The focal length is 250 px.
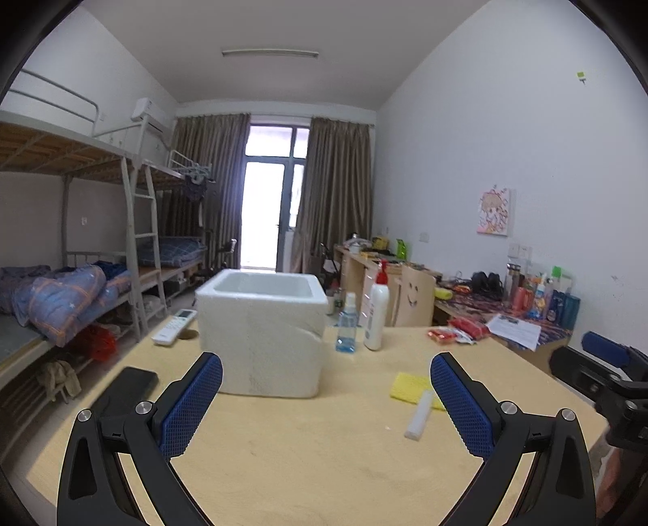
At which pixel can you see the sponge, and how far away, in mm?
(409, 387), 372 mm

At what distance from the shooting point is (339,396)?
36.4 centimetres

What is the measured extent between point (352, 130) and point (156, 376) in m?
4.094

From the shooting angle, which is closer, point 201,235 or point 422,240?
point 422,240

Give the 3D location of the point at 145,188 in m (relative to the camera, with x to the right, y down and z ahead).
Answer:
(-2.567, -1.333, 2.685)

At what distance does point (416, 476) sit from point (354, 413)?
138mm

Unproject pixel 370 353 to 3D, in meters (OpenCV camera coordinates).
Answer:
(0.097, 0.155, 0.518)

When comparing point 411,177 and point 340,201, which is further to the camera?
point 340,201

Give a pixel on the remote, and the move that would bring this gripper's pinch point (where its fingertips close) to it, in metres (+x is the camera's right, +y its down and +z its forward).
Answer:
(174, 326), offset (-0.340, 0.066, 0.352)

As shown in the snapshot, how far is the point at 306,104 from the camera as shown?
128.73 inches

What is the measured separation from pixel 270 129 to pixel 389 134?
6.220 ft

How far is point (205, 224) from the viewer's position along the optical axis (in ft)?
10.254

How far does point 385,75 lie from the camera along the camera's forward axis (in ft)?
7.690

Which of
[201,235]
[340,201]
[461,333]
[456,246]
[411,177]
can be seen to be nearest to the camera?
[461,333]

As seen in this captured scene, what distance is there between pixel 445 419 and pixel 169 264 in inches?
118.74

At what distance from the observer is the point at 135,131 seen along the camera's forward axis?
6.845 feet

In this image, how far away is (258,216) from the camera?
3.715 meters

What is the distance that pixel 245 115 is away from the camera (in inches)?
123.86

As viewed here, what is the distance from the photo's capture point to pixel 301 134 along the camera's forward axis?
350.7 cm
